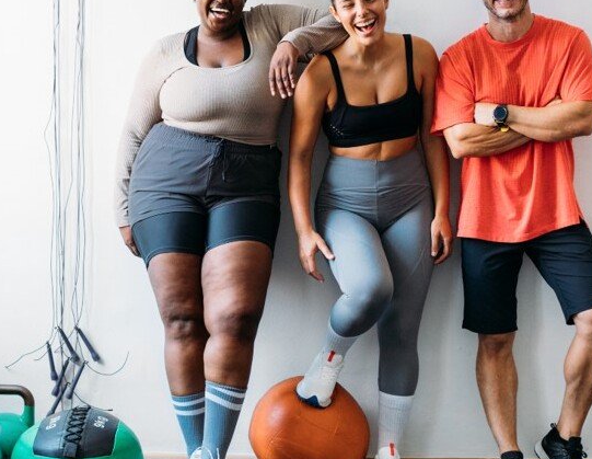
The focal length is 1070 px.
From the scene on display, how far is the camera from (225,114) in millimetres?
3193

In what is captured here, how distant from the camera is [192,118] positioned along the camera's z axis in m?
3.21

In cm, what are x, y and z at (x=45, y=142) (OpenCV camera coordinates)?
(-83, -29, 351)

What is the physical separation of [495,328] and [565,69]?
0.82 meters

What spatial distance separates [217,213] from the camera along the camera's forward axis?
10.6 ft

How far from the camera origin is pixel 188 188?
10.5 feet

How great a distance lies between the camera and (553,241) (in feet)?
10.8

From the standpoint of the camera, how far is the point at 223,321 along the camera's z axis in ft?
10.3

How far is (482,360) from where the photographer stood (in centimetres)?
344

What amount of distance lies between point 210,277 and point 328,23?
841 mm

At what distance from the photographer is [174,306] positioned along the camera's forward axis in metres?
3.19

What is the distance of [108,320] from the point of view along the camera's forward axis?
3581 mm

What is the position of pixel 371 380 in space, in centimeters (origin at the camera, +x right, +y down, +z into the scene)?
(25, 50, 356)

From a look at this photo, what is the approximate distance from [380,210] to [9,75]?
1.30 meters

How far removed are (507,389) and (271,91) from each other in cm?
121

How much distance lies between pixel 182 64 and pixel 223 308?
29.8 inches

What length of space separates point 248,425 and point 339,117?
108 cm

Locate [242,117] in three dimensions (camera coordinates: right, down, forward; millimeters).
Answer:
(-161, -335, 3203)
